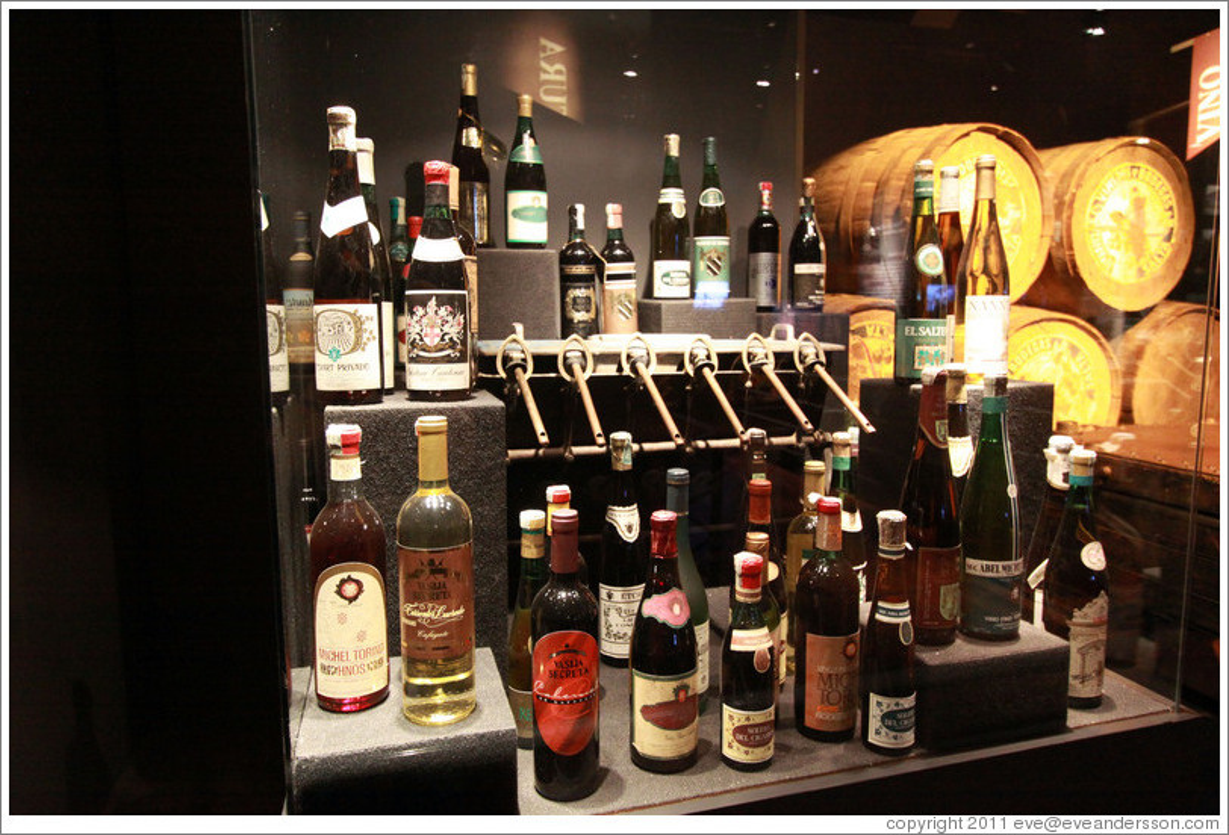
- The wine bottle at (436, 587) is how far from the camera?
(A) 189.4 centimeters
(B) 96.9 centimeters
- (B) 96.9 centimeters
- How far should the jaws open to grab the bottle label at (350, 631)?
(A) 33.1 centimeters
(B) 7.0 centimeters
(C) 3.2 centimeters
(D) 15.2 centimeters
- (B) 7.0 centimeters
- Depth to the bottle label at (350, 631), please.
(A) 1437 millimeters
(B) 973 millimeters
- (B) 973 millimeters
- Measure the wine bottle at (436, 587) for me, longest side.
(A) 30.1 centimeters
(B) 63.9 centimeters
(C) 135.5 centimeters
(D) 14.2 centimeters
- (A) 30.1 centimeters
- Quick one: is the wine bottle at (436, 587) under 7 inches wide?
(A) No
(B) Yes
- (B) Yes
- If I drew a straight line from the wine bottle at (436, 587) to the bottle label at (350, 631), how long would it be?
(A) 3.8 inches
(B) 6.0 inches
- (A) 3.8 inches
